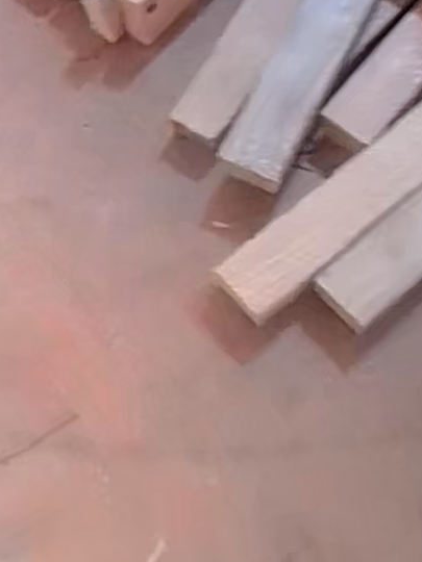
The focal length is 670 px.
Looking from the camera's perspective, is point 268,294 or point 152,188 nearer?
point 268,294

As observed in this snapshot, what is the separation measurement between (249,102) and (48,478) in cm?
22.4

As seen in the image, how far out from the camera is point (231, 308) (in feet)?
1.188

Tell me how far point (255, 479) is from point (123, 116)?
222 mm

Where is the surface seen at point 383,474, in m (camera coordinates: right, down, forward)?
(0.085, 0.094, 0.325)

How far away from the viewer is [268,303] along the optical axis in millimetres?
341

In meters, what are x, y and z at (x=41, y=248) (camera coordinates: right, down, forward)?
(-0.094, -0.018, 0.385)

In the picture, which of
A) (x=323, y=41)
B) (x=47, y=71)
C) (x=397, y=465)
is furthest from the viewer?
(x=47, y=71)

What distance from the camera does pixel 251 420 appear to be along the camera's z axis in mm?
342

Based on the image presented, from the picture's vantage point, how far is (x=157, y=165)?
1.298 ft

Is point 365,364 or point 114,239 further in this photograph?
point 114,239

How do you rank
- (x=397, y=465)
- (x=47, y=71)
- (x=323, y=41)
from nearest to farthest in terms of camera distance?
(x=397, y=465)
(x=323, y=41)
(x=47, y=71)

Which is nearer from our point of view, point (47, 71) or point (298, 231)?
point (298, 231)

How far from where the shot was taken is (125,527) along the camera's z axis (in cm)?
33.2

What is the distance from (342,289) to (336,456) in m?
0.083

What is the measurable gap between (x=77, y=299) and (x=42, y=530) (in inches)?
4.66

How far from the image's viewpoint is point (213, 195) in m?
0.383

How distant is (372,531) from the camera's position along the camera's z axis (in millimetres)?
318

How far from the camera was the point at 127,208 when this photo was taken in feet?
1.279

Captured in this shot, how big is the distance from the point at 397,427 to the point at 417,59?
205 mm

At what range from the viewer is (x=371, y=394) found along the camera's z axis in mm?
338

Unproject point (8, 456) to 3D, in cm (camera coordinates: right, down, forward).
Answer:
(-10.2, 8.9, 35.4)

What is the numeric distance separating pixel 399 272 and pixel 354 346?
0.045 metres
